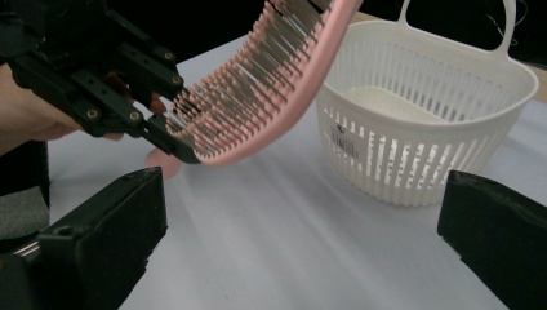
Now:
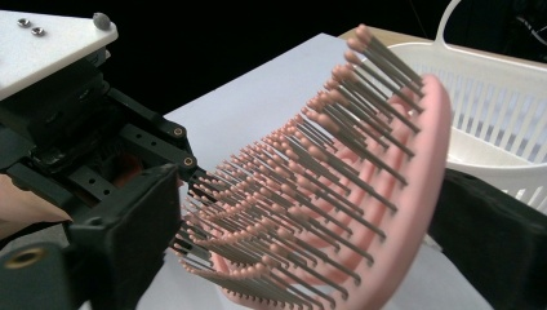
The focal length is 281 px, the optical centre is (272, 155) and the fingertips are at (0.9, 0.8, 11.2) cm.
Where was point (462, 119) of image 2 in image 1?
[404, 88]
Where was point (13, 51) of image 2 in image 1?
out of view
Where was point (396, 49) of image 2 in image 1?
[363, 26]
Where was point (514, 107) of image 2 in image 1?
[449, 80]
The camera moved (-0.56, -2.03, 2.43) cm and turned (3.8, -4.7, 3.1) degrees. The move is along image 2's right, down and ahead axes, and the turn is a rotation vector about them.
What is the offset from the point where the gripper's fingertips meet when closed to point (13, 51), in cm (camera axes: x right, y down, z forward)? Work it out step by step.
In image 1: out of view, so can't triangulate
Depth by eye ≈ 11.0 cm
Right of the camera = (x − centre x) × depth ÷ focal length = (13 − 272) × 11.0 ÷ 281 = -10.1 cm
Down from the camera = (y − centre y) × depth ÷ focal length = (51 − 155) × 11.0 ÷ 281 = -4.1 cm
Offset = (right, down, depth) − fingertips = (-10.1, -4.1, 11.0) − (0.9, 0.8, 11.2) = (-11.0, -4.9, -0.2) cm
Would the fingertips close on that exact spot? no
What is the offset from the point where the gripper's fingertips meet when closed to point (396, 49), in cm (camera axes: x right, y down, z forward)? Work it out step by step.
In image 1: (363, 26)
Lens distortion: small
Without the rotation = (363, 26) rotated by (-3.8, 4.7, -3.1) degrees = (379, 39)
Disparity in x = 379 − 396 = -17 px
Pixels from centre = 379 − 272 = 107 px
Depth = (focal length × move right − pixels from centre × move ahead) ÷ disparity = (281 × (-0.56) − 107 × 2.43) ÷ (-17) = (-157.36 − 260.01) ÷ (-17) = -417.37 ÷ (-17) = 24.6 cm
Right of the camera = (x − centre x) × depth ÷ focal length = (396 − 272) × 24.6 ÷ 281 = 10.9 cm
Down from the camera = (y − centre y) × depth ÷ focal length = (49 − 155) × 24.6 ÷ 281 = -9.3 cm
Offset = (right, down, depth) − fingertips = (10.9, -9.3, 24.6) − (0.9, 0.8, 11.2) = (10.0, -10.1, 13.4) cm
Would the fingertips close on that exact spot? no
